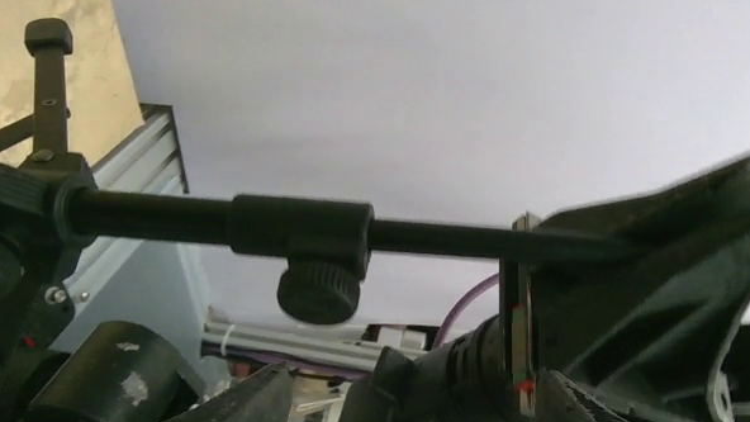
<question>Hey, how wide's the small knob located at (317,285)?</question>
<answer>0.02m</answer>
